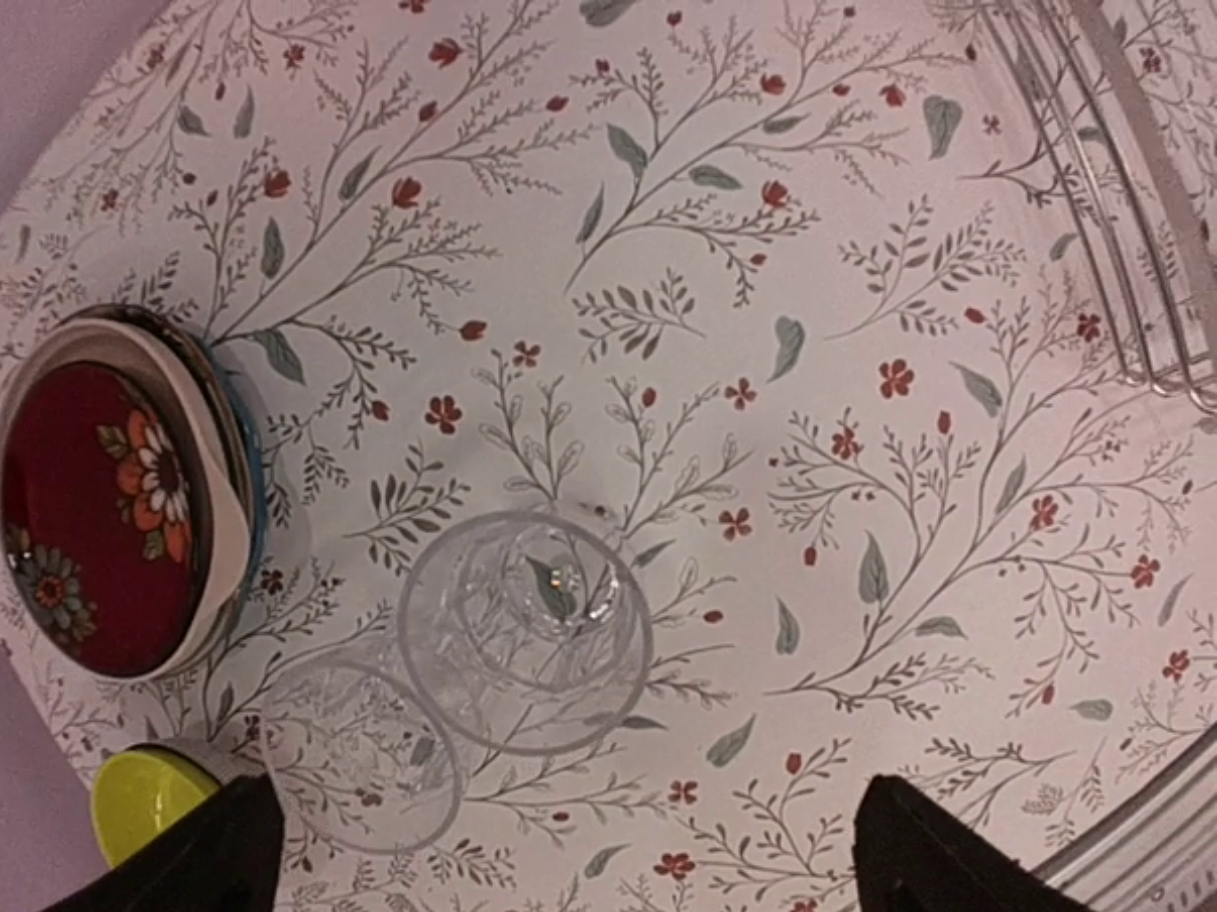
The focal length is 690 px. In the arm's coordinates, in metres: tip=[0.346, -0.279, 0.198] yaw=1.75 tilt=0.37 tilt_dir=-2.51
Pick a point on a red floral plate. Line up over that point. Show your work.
Red floral plate: pixel (97, 509)
Spot straight below the gripper: (646, 541)
Error right in the picture ~ -0.267 m
Error up in the picture ~ 0.013 m
Picture right, in the arm's axes = (cos(yaw), sin(yaw)) = (cos(1.75), sin(1.75)) = (-0.178, 0.984)
Picture up, in the arm's axes = (-sin(yaw), cos(yaw)) = (-0.984, -0.178)
Move = error right * picture right + error up * picture up = -0.267 * (-0.178, 0.984) + 0.013 * (-0.984, -0.178) = (0.035, -0.265) m
New position = tip + move = (0.346, -0.279) + (0.035, -0.265) = (0.381, -0.544) m
Distance to move = sqrt(0.035**2 + (-0.265)**2) = 0.267 m
Lined up to begin with (within 0.02 m)? 0.267 >= 0.02, so no
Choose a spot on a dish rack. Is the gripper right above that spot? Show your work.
Dish rack: pixel (1139, 231)
Spot straight below the gripper: (646, 541)
Error right in the picture ~ 0.244 m
Error up in the picture ~ 0.149 m
Picture right, in the arm's axes = (cos(yaw), sin(yaw)) = (cos(1.75), sin(1.75)) = (-0.178, 0.984)
Picture up, in the arm's axes = (-sin(yaw), cos(yaw)) = (-0.984, -0.178)
Move = error right * picture right + error up * picture up = 0.244 * (-0.178, 0.984) + 0.149 * (-0.984, -0.178) = (-0.190, 0.214) m
New position = tip + move = (0.346, -0.279) + (-0.190, 0.214) = (0.156, -0.065) m
Distance to move = sqrt((-0.190)**2 + 0.214**2) = 0.286 m
Lined up (within 0.02 m)? 0.286 >= 0.02, so no
